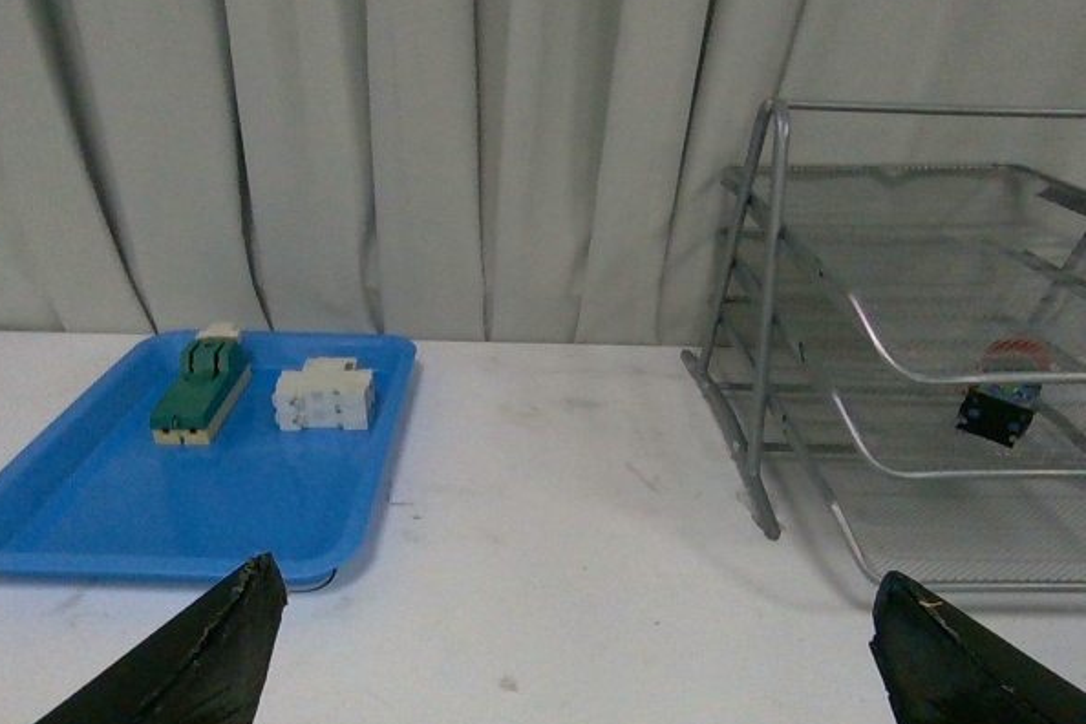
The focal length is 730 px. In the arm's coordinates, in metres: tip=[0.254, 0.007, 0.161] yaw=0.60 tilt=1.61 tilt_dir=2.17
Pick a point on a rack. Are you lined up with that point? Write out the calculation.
Rack: at (832, 273)
Spot straight below the gripper: below the image
Offset right in the image ≈ 0.181 m
Offset up in the image ≈ 0.319 m
Image right, in the arm's axes = (cos(yaw), sin(yaw)) = (cos(0.60), sin(0.60)) = (0.825, 0.565)
Image up, in the arm's axes = (-sin(yaw), cos(yaw)) = (-0.565, 0.825)
Move = offset right * image right + offset up * image up = 0.181 * (0.825, 0.565) + 0.319 * (-0.565, 0.825) = (-0.031, 0.365) m
Target = tip + move = (0.254, 0.007) + (-0.031, 0.365) = (0.223, 0.372) m
Length of the move = sqrt((-0.031)^2 + 0.365^2) = 0.366 m
Lined up (within 0.02 m)? 0.366 >= 0.02, so no
